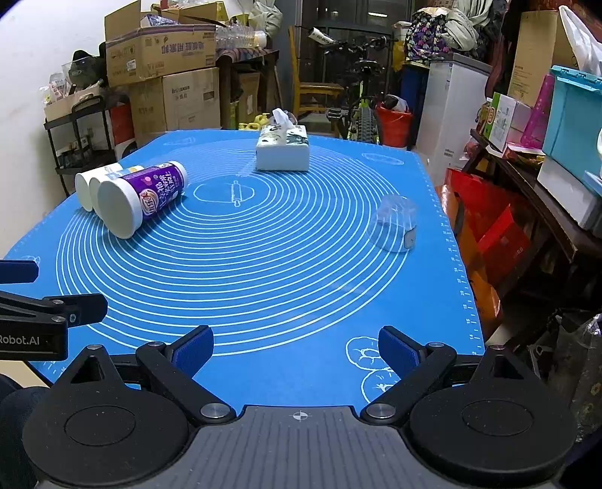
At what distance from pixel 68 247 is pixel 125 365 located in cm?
34.3

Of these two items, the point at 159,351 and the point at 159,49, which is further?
the point at 159,49

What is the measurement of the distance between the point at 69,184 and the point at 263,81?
1.384 metres

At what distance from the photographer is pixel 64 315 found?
0.361 feet

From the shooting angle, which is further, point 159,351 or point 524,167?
point 524,167

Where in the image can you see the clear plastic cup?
(393, 228)

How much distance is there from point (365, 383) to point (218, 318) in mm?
131

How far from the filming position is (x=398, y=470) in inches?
1.51

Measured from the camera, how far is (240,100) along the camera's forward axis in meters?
1.466

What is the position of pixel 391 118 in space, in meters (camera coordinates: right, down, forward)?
(0.690, -1.095, 1.827)

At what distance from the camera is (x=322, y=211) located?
0.367m

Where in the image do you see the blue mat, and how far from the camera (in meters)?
(263, 263), 0.287 meters

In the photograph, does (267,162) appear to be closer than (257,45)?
Yes

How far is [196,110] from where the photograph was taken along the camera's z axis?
108.7cm

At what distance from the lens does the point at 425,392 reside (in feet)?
0.208

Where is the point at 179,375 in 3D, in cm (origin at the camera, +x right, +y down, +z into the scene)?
(-3.4, 3.1, 7.0)

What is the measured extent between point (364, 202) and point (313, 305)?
0.209m

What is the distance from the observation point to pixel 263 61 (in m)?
1.380

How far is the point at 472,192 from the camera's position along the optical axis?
34.75 inches
